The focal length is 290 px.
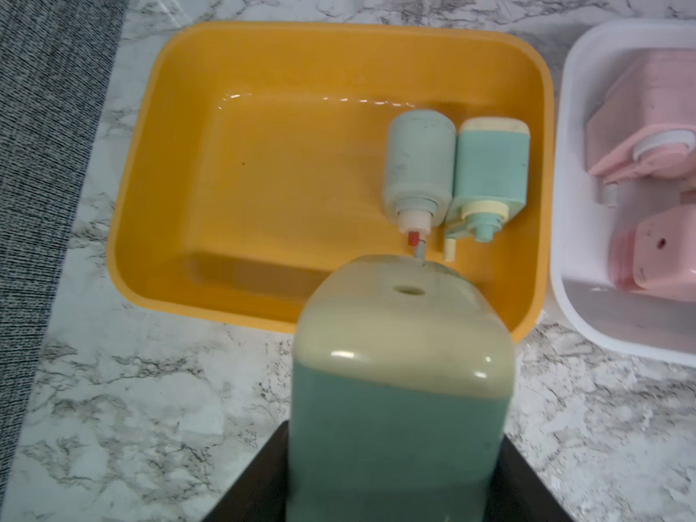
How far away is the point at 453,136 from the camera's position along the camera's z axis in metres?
0.209

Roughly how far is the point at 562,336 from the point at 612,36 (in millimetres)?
237

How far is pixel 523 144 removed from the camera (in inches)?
7.85

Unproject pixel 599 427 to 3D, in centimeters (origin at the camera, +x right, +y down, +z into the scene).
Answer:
(21.9, 13.6, 22.8)

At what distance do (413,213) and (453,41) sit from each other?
0.150 meters

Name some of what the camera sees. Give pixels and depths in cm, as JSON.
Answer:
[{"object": "yellow box", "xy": [143, 180], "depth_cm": 28.9}, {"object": "green sharpener", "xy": [400, 362], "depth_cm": 6.0}]

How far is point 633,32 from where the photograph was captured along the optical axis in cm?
21.2

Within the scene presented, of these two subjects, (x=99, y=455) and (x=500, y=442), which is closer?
(x=500, y=442)

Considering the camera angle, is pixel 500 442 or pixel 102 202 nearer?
pixel 500 442

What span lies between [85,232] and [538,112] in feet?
1.538

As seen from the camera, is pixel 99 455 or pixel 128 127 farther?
pixel 128 127

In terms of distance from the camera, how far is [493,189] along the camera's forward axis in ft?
0.657

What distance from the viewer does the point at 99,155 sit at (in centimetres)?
37.4

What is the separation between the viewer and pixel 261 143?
12.97 inches

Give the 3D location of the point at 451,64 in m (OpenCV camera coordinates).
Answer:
(0.096, -0.169, 0.261)

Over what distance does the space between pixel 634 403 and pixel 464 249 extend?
0.192 m

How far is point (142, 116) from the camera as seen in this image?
0.287m

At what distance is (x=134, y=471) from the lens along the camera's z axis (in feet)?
0.996
